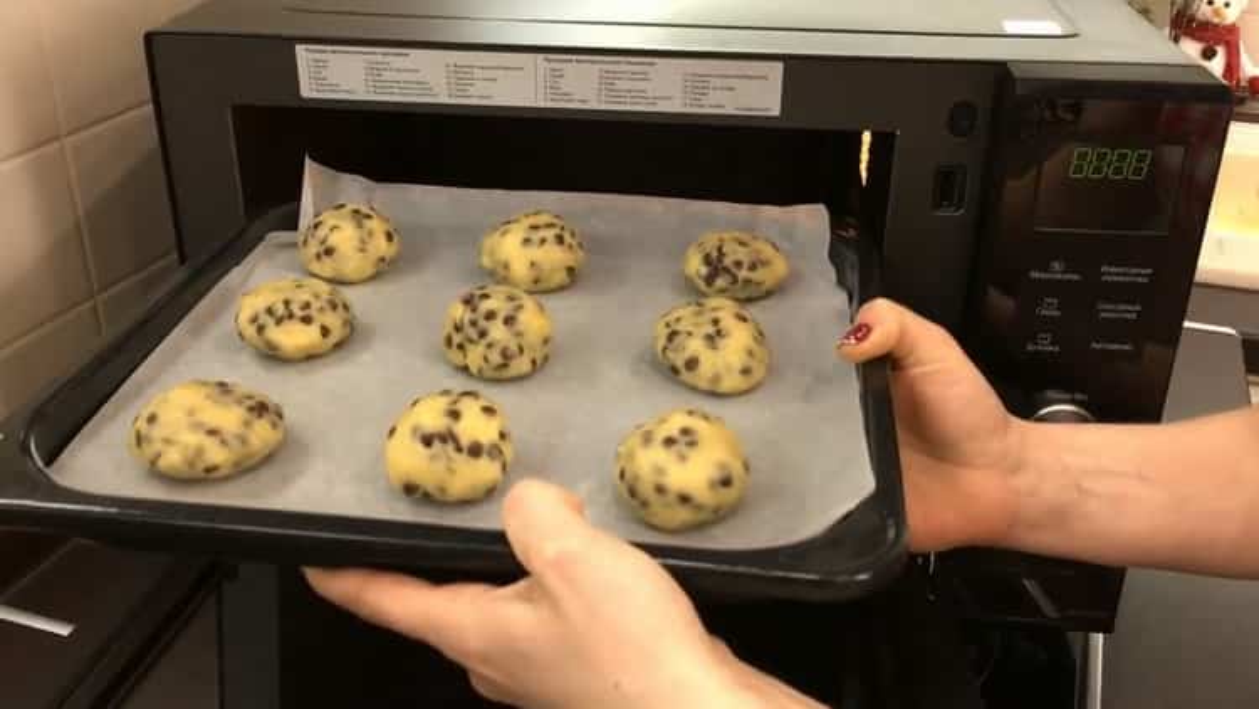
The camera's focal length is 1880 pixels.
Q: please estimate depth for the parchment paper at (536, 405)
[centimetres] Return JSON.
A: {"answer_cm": 78.6}
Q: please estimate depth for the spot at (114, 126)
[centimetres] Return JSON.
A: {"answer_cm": 91.3}
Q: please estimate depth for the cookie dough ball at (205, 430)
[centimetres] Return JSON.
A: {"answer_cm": 71.6}
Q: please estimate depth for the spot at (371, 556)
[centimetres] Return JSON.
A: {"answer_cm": 66.6}
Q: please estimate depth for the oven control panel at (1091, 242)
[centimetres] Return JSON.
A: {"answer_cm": 77.9}
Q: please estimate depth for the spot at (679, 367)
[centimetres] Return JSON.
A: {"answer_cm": 78.8}
